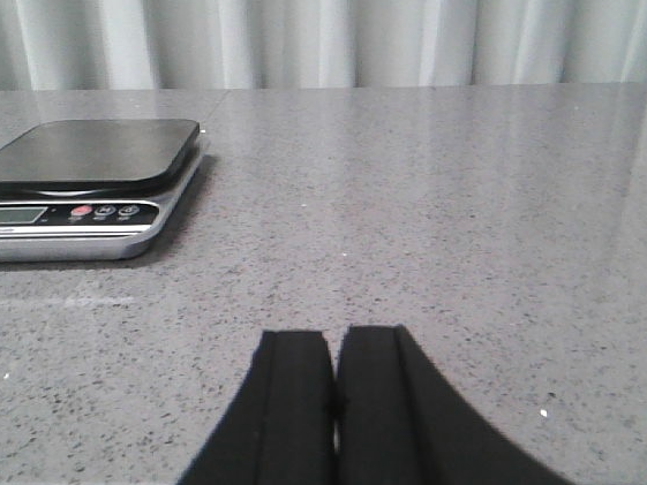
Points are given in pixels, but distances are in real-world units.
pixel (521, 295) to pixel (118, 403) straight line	204mm
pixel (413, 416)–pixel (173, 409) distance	167mm
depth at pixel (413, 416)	90mm
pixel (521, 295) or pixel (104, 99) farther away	pixel (104, 99)
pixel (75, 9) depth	760mm
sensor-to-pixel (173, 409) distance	234mm
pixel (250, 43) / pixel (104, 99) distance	202mm
